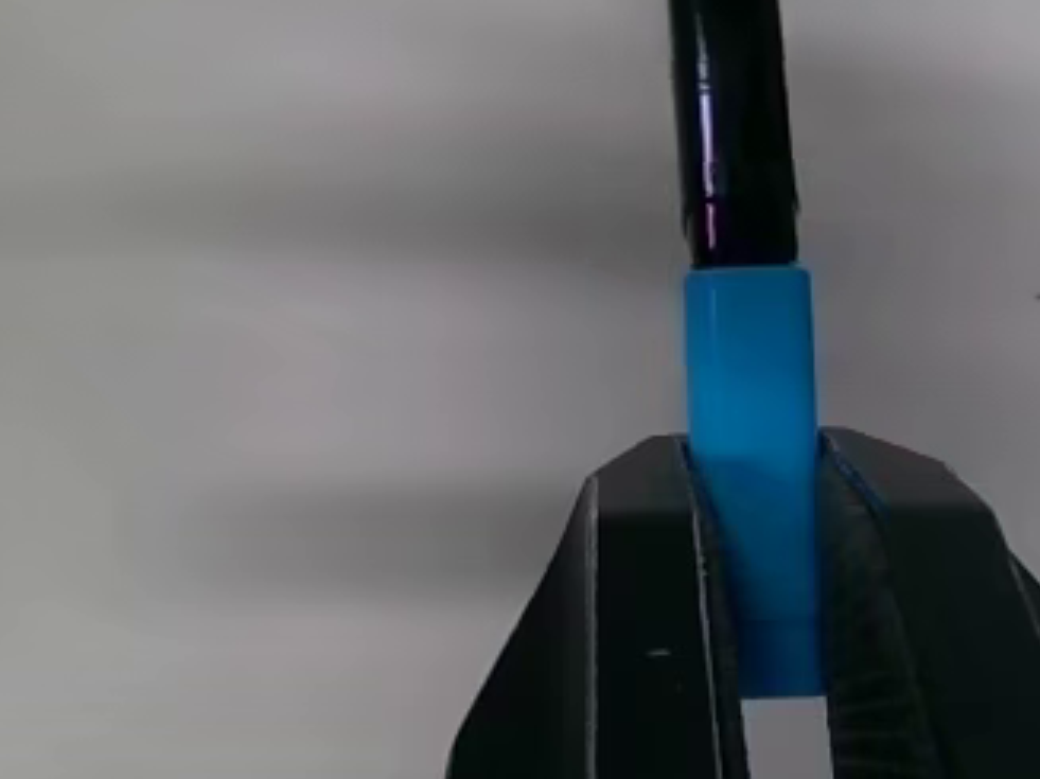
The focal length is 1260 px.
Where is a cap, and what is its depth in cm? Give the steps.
Location: (752, 449)
Endpoints: (750, 268), (755, 694)
Size in pixels = sqrt((755 - 750)^2 + (694 - 268)^2) = 426 px
Real size ≈ 3.1 cm
Distance from the camera = focal length * real size / size in pixels = 1260 * 3.1 / 426 = 9.2 cm
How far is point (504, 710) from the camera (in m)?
0.068
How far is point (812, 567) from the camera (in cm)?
9.1
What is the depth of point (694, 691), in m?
0.067
